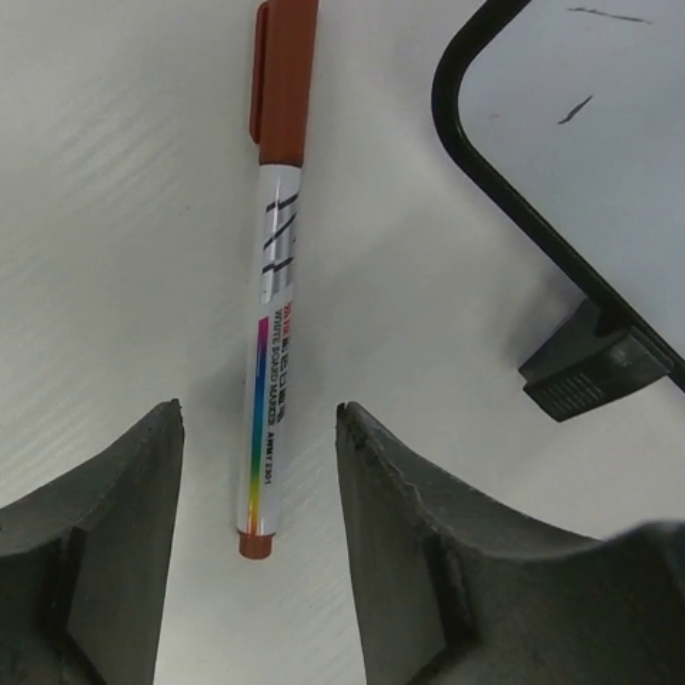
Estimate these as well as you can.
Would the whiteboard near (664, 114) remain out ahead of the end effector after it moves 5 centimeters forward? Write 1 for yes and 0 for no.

0

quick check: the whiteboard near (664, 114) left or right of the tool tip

right

